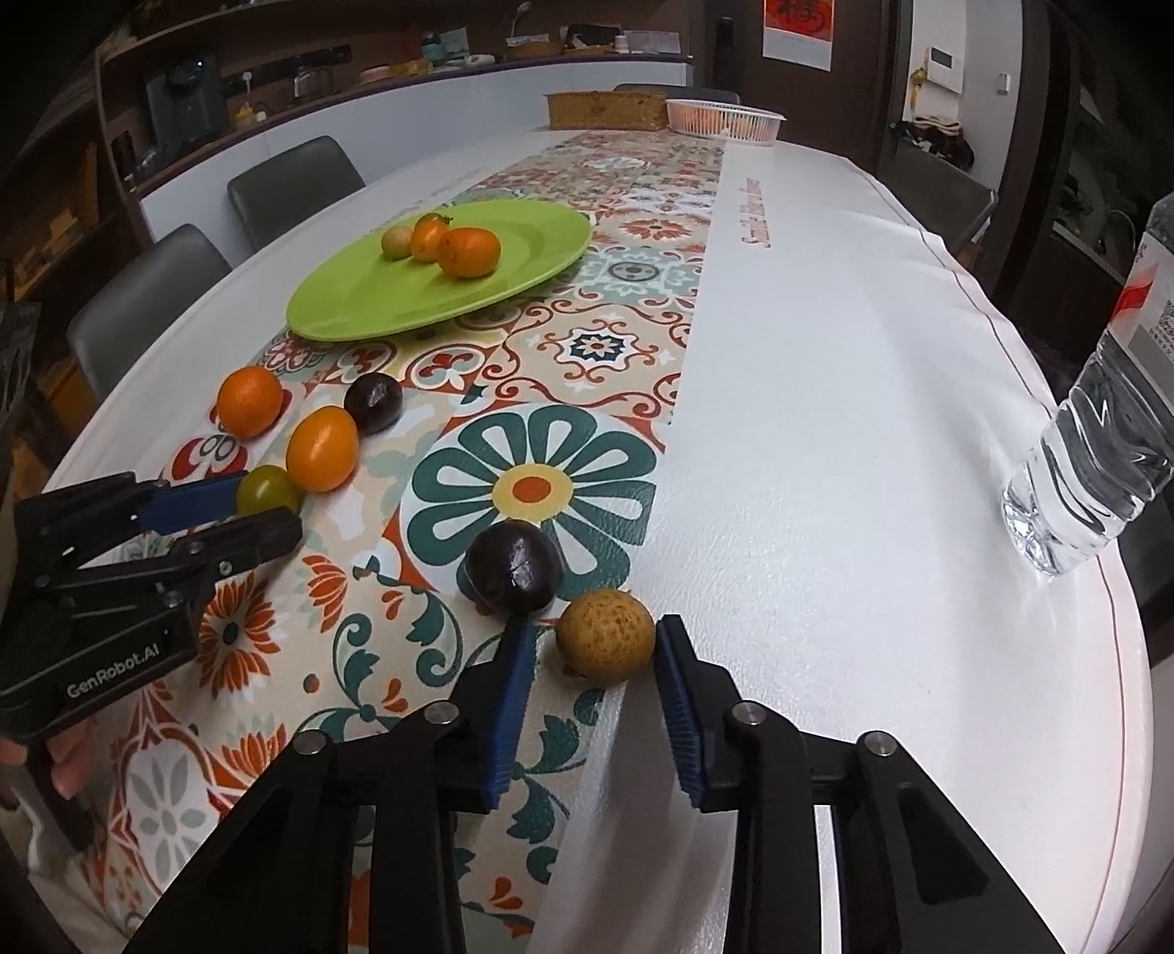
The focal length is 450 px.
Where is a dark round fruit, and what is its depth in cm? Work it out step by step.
Pixel: (511, 561)
Edge pixels: (489, 527), (540, 609)
Apparent size = √((540 − 489)² + (609 − 527)²) = 97 px
True size ≈ 2.7 cm
Distance = focal length × true size / apparent size = 450 × 2.7 / 97 = 12.5 cm
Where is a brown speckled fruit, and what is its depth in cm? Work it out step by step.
Pixel: (605, 634)
Edge pixels: (579, 597), (635, 674)
Apparent size = √((635 − 579)² + (674 − 597)²) = 95 px
True size ≈ 2.4 cm
Distance = focal length × true size / apparent size = 450 × 2.4 / 95 = 11.4 cm
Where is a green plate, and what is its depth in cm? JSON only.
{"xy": [356, 296], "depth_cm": 25.8}
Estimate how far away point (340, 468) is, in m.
0.15
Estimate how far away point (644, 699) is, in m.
0.12
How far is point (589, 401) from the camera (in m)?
0.19
